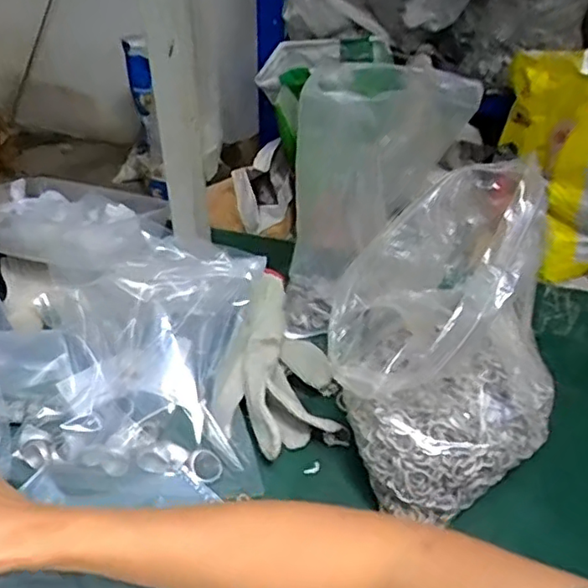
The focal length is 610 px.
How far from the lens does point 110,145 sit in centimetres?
252.7

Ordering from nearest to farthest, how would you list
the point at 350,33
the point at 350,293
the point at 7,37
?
the point at 350,293
the point at 350,33
the point at 7,37

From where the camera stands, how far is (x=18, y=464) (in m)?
0.501

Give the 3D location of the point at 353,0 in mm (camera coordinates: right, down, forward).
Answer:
(156, -776, 1615)

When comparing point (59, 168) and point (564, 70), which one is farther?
point (59, 168)

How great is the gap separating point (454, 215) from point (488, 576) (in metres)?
0.248

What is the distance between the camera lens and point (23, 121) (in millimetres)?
2504

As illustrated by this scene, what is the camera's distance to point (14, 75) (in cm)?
236.6

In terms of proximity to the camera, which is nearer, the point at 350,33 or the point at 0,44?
the point at 350,33

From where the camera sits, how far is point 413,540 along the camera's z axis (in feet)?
1.080

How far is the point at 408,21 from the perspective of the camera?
1584 millimetres

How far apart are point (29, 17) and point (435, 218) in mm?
2251

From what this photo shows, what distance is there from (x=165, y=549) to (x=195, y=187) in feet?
1.192

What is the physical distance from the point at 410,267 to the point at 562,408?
0.693ft

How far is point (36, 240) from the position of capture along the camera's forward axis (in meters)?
0.636

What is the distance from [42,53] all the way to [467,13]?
5.221 feet

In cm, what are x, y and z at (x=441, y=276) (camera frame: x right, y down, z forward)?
(10.9, -1.3, 44.9)

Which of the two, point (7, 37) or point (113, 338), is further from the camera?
point (7, 37)

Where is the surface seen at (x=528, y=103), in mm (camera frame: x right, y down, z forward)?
(526, -427, 1369)

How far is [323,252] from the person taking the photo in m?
0.597

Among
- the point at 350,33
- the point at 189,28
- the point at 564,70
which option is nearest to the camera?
the point at 189,28

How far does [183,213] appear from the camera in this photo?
0.632 metres

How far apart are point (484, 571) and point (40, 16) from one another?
2.407 m
